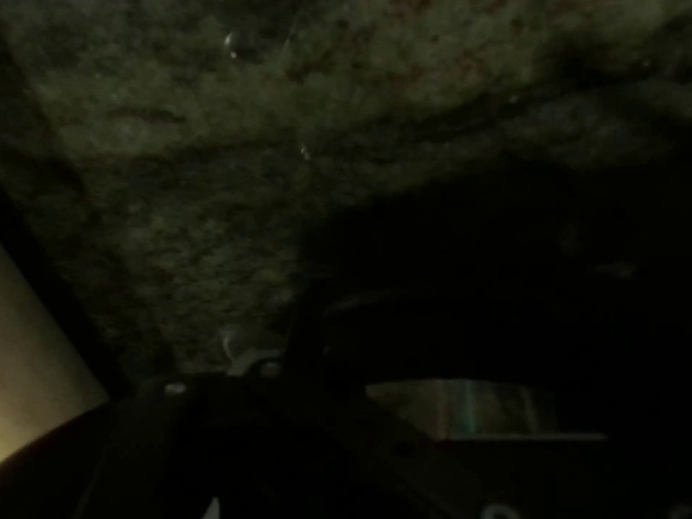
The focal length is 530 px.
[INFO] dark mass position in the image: x=476, y=325
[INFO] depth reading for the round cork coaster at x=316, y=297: not in frame
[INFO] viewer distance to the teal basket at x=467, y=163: no teal basket visible
